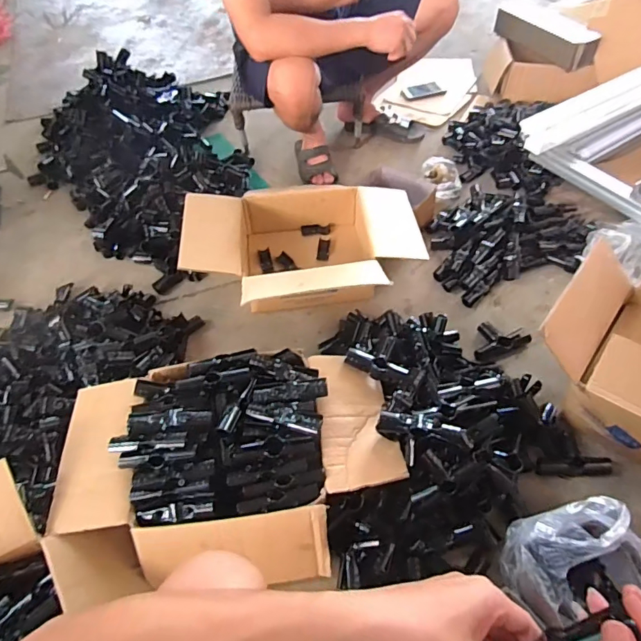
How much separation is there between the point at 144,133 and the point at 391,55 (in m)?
0.85

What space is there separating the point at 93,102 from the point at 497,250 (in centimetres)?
133.4

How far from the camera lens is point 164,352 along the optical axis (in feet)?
3.34

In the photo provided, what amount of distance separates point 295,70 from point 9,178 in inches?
41.52

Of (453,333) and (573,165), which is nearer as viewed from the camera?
(453,333)

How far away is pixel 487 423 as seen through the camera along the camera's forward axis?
77.2 centimetres

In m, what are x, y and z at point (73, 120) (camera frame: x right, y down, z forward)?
(-0.823, -0.666, 1.535)

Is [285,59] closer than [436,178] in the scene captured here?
Yes

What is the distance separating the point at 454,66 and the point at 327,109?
0.74 m

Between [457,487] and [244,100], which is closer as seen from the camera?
[457,487]

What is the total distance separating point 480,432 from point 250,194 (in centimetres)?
84.1

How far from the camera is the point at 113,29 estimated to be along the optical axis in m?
2.37

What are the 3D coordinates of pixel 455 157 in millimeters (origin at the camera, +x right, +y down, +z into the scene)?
(444, -535, 1509)

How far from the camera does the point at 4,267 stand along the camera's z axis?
126.9 cm

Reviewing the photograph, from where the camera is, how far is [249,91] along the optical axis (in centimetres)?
141.2

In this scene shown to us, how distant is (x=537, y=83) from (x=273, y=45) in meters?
1.09

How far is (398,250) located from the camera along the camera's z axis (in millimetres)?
1085

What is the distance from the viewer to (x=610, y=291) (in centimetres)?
94.8

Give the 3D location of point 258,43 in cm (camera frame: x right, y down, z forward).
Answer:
(-14.9, -66.7, 110.7)

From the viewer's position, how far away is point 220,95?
70.67 inches

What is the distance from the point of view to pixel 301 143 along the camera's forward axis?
155.2 centimetres

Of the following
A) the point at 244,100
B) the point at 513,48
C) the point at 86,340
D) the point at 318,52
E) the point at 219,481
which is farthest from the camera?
the point at 513,48

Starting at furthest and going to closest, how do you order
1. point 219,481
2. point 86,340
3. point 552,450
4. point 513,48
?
point 513,48, point 86,340, point 552,450, point 219,481
